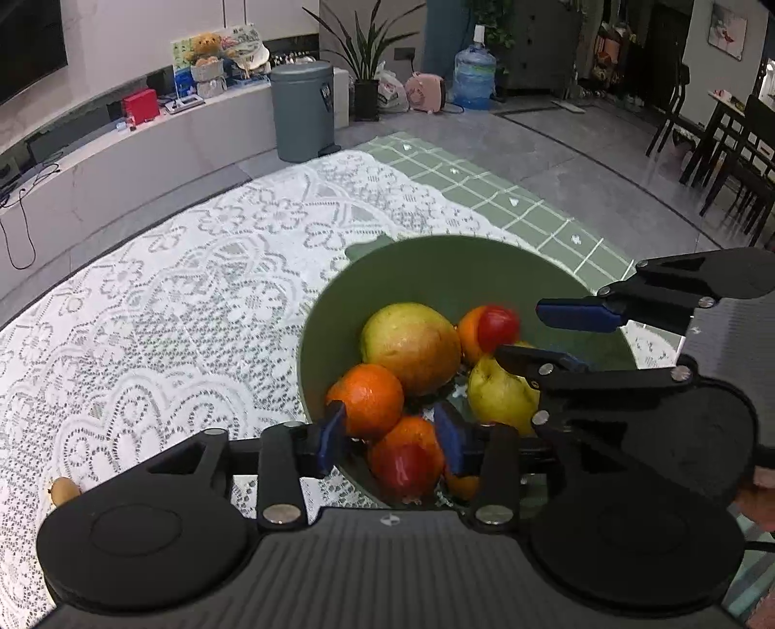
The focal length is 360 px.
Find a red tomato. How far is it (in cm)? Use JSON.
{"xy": [499, 324], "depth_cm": 20.8}
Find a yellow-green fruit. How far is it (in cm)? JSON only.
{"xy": [410, 339], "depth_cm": 21.5}
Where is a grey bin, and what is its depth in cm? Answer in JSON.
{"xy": [302, 88], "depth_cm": 109.3}
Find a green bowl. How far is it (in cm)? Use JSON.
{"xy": [450, 274], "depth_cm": 25.7}
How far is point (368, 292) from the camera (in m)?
0.231
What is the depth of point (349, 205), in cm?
40.4
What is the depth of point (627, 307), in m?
0.146
